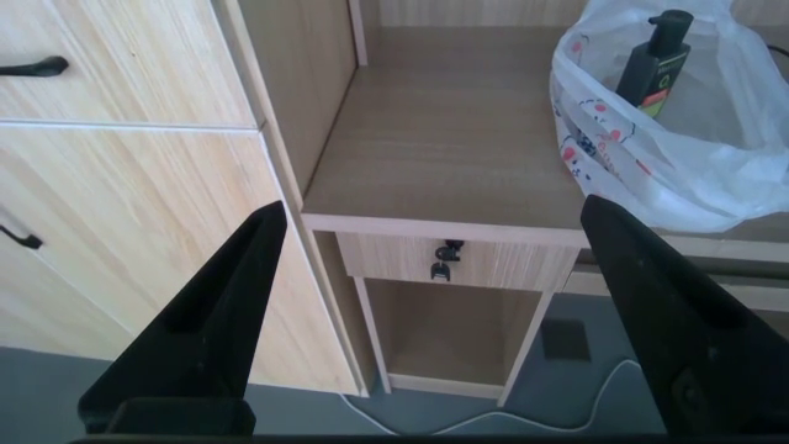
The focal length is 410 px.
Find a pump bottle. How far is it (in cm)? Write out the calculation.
Pixel: (651, 68)
Edge pixels: (635, 47), (680, 69)
Size in pixels = sqrt((680 - 635)^2 + (69 - 47)^2) = 50 px
Real size: about 5.7 cm
Depth = focal length * real size / size in pixels = 410 * 5.7 / 50 = 46.7 cm
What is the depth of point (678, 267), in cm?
9.2
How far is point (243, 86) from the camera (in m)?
0.318
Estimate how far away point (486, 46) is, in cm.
63.9
